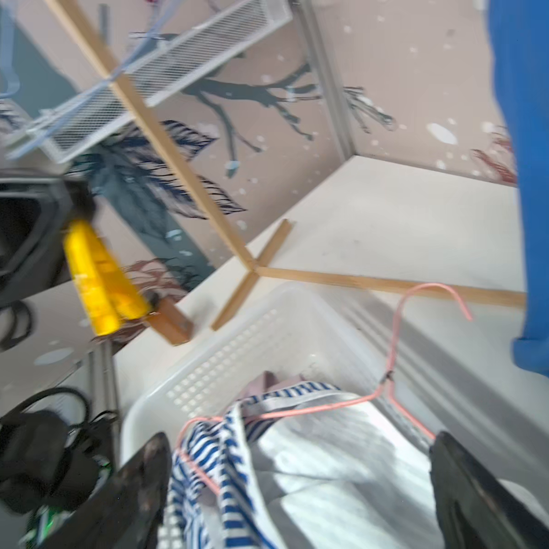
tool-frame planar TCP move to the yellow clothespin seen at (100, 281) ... 0.10 metres left; 0.02 metres up
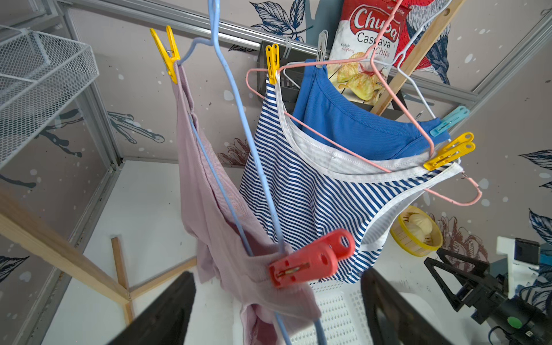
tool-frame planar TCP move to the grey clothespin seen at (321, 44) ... 0.09 metres right; 0.12 metres up
